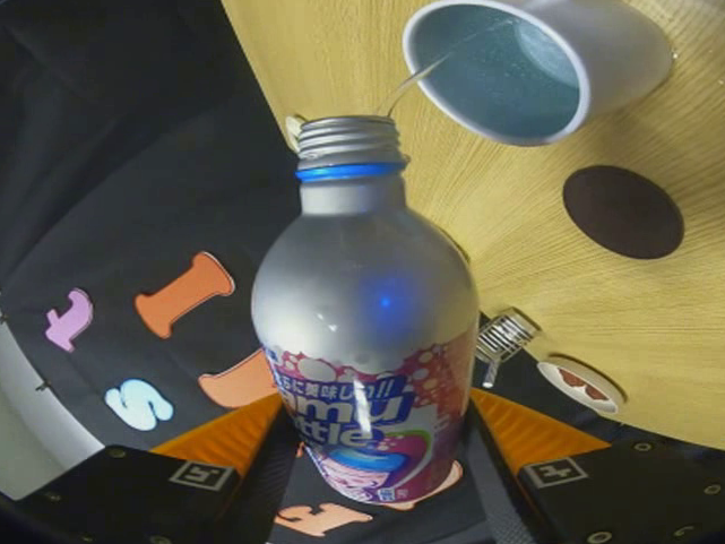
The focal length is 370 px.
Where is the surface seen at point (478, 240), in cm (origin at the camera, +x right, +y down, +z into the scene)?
(17.3, -6.2, 52.8)

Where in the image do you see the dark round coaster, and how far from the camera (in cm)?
(623,210), 23.0 cm

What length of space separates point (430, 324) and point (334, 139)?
6.4 centimetres

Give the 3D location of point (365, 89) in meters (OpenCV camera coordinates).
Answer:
(0.000, -0.298, 0.371)

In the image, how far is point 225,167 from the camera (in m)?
0.909

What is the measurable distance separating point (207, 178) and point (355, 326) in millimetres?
997

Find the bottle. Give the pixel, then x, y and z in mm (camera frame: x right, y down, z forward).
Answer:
[364,319], at (0, 14, 81)

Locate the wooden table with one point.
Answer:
(721, 295)

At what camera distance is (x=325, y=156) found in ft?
0.274

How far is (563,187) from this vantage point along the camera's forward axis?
27.3 cm

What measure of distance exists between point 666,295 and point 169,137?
1.349 meters

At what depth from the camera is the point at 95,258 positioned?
0.852 meters

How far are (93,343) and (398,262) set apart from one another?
1067 millimetres

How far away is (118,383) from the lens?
726mm

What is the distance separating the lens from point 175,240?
849 mm

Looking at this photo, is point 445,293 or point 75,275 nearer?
point 445,293

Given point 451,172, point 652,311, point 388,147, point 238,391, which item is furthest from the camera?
point 238,391

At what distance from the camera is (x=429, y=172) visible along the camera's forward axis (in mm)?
465

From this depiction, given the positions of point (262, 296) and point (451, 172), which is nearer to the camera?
point (262, 296)

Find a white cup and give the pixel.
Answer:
(540, 53)

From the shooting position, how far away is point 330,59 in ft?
1.138
